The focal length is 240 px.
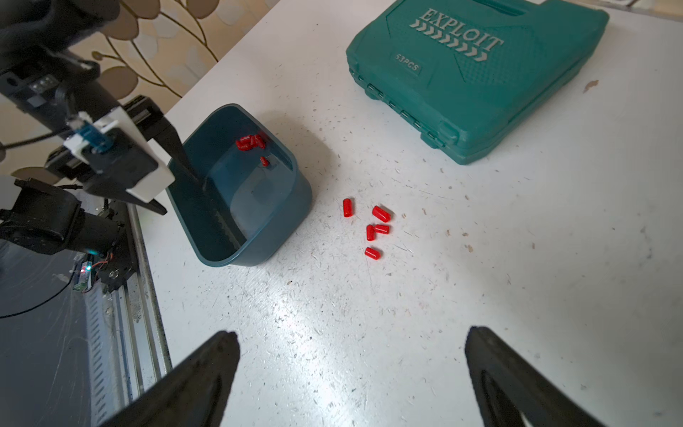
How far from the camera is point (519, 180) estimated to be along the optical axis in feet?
0.839

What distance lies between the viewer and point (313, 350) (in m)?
0.268

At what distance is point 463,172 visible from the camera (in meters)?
0.279

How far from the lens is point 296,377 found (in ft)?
0.867

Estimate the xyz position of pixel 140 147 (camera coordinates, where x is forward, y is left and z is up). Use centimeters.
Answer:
(20.4, 17.7, 5.0)

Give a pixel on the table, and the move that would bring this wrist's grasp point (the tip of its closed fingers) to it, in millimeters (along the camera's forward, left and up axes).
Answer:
[517,259], offset (137, -165, 5)

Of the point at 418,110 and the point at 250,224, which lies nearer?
the point at 418,110

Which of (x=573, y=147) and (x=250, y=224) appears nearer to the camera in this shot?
(x=573, y=147)

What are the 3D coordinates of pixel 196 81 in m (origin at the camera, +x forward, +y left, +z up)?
(0.625, 0.392, 0.312)

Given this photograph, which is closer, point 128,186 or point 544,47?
point 128,186

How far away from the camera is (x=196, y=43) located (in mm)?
580

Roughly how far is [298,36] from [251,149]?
257 millimetres

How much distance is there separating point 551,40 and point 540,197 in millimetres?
149

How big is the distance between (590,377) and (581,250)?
0.316 feet

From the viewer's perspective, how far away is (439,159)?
11.64 inches

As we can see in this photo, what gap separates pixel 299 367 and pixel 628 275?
0.318 m

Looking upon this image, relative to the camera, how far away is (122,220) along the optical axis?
1.532 ft

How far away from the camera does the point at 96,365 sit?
369 mm
